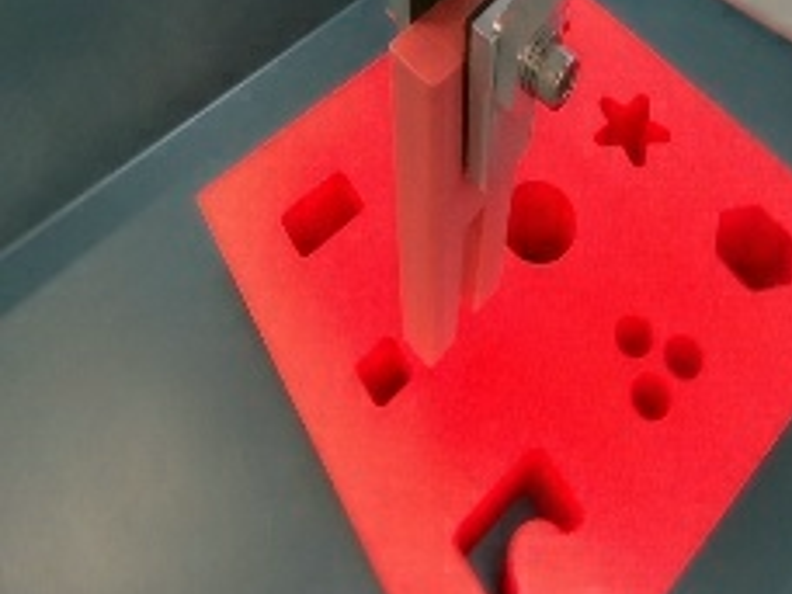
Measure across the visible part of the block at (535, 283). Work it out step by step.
Real span: about 22.6 cm
Opposite edges: (344, 503), (701, 95)
Span in pixels = sqrt((701 - 344)^2 + (503 - 95)^2) = 542 px
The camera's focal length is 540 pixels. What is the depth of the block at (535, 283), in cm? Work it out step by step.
Depth = focal length * real span / span in pixels = 540 * 22.6 / 542 = 22.5 cm
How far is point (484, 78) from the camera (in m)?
0.118
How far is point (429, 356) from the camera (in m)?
0.190
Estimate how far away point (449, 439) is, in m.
0.208
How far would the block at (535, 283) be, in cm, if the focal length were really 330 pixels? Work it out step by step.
Depth = focal length * real span / span in pixels = 330 * 22.6 / 542 = 13.8 cm
